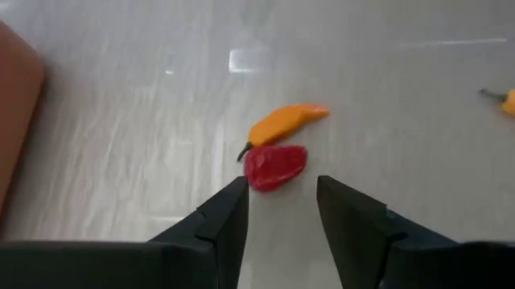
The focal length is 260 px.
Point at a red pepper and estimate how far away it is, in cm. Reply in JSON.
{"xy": [274, 163], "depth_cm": 14.4}
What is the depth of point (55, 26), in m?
0.195
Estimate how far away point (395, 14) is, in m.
0.181
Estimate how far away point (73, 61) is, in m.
0.188
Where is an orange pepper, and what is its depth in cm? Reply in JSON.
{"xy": [285, 120], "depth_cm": 15.8}
